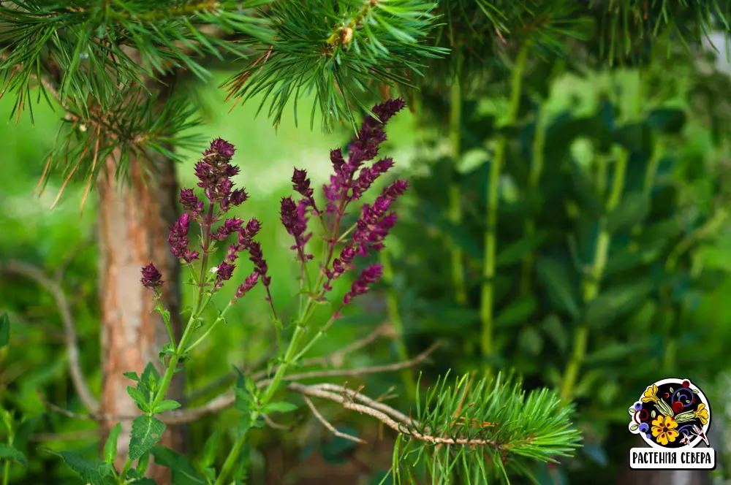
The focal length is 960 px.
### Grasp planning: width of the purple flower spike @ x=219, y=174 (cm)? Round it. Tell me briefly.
Somewhere near 3 centimetres.

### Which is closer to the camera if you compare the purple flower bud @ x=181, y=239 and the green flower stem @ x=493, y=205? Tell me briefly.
Looks like the purple flower bud.

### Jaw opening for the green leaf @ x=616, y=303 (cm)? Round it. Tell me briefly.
About 3 centimetres.

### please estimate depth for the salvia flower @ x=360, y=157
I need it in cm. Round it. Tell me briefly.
Looks like 64 centimetres.

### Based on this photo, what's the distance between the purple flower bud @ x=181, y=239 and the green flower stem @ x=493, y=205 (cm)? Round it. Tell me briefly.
My estimate is 48 centimetres.

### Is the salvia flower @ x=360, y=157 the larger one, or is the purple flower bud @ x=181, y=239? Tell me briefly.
It's the salvia flower.

